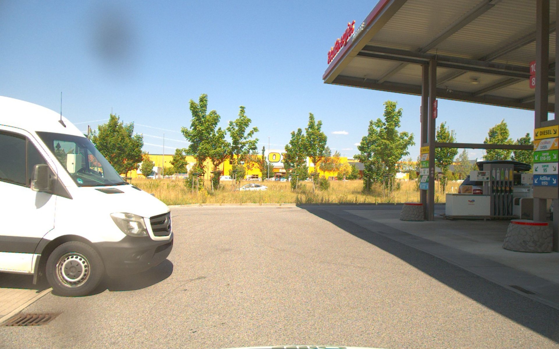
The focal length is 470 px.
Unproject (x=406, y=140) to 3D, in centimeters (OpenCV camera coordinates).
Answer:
(816, -199, 3146)

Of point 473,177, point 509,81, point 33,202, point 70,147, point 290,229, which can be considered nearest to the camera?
point 33,202

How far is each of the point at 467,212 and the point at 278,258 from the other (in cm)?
1080

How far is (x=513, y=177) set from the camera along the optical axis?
56.9 feet

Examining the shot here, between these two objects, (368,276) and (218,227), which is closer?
(368,276)

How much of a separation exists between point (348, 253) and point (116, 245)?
4.87 meters

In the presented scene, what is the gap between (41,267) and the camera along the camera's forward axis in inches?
242

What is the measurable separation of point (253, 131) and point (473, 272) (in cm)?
2744

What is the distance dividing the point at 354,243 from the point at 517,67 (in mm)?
10757

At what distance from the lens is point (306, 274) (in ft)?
24.5

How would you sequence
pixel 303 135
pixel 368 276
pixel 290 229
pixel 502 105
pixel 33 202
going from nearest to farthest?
pixel 33 202
pixel 368 276
pixel 290 229
pixel 502 105
pixel 303 135

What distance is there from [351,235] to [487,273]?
5.10 metres

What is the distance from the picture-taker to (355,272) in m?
7.67

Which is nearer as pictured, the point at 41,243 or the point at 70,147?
the point at 41,243

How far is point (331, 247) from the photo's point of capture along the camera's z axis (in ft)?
33.6

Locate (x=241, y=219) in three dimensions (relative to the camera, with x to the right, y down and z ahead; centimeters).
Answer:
(-155, 166, 1707)

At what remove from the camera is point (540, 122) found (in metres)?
10.7

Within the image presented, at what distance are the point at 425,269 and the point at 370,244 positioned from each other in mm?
2785

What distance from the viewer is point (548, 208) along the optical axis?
34.7ft

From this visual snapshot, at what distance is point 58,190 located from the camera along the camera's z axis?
6132mm

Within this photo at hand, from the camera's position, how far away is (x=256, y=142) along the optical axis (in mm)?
34026

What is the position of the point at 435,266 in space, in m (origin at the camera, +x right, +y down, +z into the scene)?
(2.60, 1.56, 8.09)
